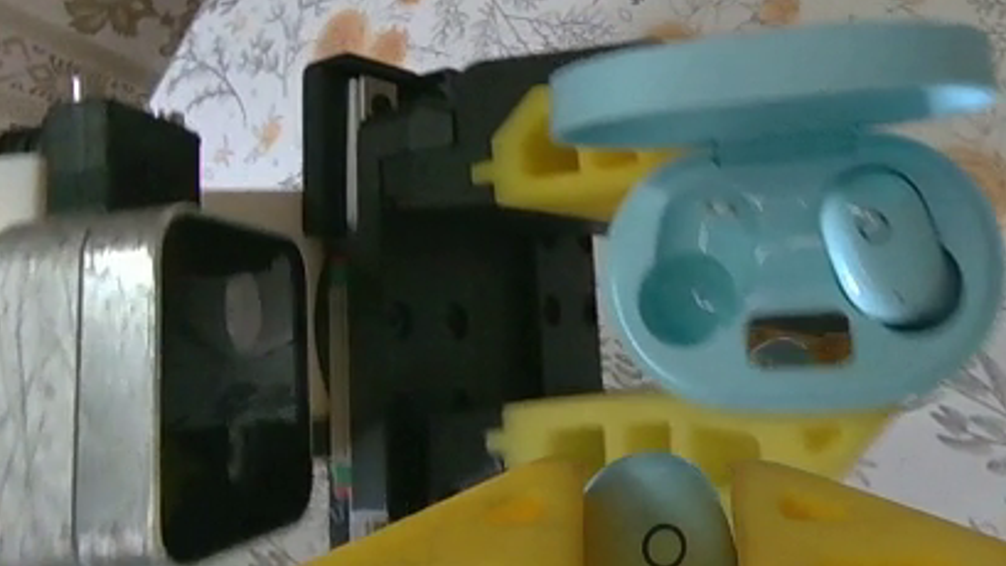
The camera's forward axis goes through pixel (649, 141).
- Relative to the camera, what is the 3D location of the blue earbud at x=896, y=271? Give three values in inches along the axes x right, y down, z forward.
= (1.3, 0.7, 5.2)
